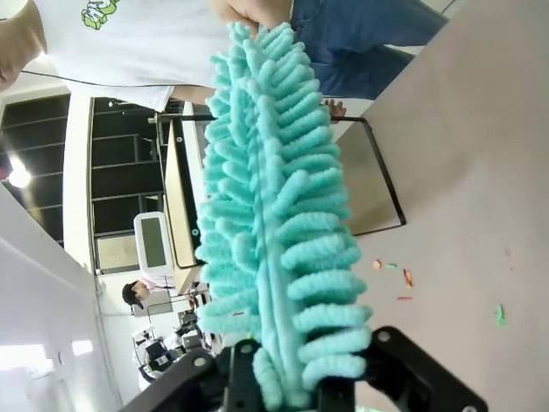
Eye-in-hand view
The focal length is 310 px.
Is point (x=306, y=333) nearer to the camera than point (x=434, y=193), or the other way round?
point (x=306, y=333)
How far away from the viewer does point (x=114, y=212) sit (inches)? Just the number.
211.3
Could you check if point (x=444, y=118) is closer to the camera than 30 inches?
Yep.
